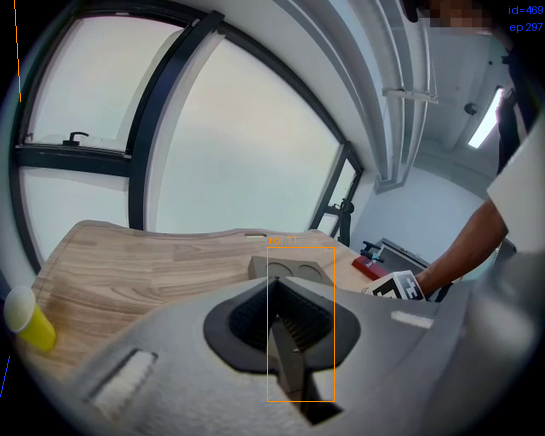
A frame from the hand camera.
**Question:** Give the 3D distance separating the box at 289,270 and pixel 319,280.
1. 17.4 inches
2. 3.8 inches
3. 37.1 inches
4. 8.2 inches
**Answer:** 2

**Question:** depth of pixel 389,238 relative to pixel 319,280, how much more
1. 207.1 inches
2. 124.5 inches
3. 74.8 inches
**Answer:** 3

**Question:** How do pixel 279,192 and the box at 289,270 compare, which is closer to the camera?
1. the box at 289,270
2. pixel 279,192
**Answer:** 1

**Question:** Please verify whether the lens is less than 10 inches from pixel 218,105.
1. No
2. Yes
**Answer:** 1

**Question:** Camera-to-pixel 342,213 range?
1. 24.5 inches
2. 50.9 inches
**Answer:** 2

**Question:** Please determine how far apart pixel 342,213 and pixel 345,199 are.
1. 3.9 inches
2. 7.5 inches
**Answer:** 2

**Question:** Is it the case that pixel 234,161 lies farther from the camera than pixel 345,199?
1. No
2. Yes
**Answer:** 1

